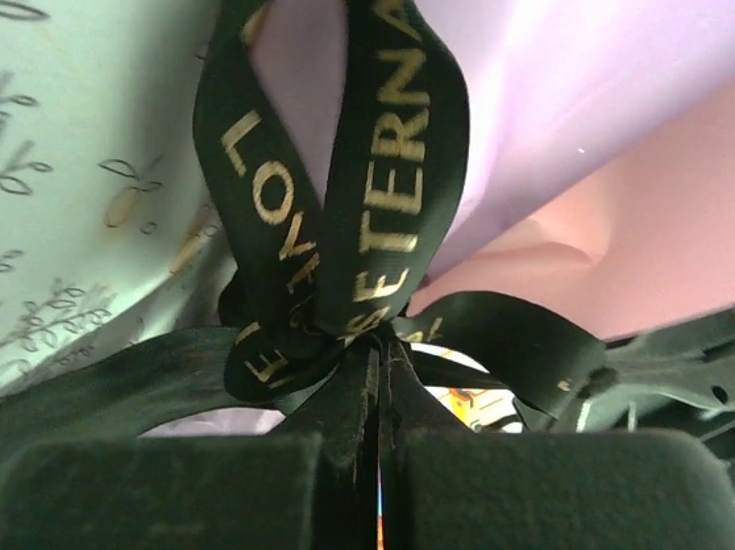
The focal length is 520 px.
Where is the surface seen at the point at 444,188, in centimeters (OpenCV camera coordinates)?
(1.3, -1.5, 8.8)

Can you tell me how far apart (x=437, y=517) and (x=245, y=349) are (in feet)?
0.318

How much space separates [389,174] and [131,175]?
4.3cm

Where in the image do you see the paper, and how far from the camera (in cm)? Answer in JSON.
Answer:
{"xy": [590, 83], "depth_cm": 12.8}

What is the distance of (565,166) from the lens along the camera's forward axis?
5.65 inches

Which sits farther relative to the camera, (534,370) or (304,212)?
(534,370)

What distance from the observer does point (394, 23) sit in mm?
80

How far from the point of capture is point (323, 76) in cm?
8.7

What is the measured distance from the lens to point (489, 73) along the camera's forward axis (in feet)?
0.396

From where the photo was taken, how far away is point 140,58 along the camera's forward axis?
7.2cm

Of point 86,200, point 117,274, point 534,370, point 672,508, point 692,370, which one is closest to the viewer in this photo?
point 672,508

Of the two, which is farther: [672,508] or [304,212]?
[304,212]

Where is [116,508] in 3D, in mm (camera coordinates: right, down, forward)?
(-15, 14, 31)

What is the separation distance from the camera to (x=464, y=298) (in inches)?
5.97

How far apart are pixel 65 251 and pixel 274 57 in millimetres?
45

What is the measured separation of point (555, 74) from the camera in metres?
0.127

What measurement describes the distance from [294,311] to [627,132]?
0.324 ft

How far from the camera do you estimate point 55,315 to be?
3.41 inches

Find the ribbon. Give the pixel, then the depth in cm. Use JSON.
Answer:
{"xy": [393, 162], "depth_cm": 8.4}
